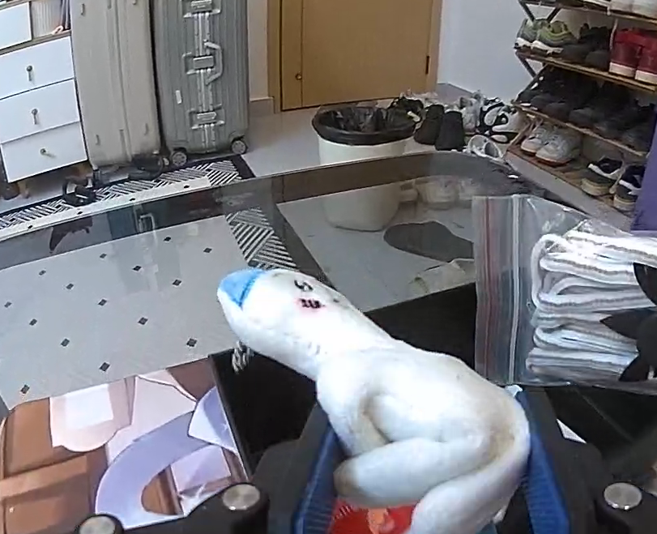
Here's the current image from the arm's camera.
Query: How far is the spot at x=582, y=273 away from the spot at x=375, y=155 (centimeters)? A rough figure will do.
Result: It's about 108 cm.
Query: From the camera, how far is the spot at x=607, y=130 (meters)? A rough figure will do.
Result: Roughly 1.38 m from the viewpoint.
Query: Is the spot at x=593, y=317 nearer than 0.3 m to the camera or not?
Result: yes
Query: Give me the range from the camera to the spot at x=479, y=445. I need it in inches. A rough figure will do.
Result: About 3 in.
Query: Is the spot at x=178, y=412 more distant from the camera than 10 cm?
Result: yes
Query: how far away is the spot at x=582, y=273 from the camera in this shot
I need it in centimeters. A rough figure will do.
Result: Roughly 14 cm from the viewpoint.
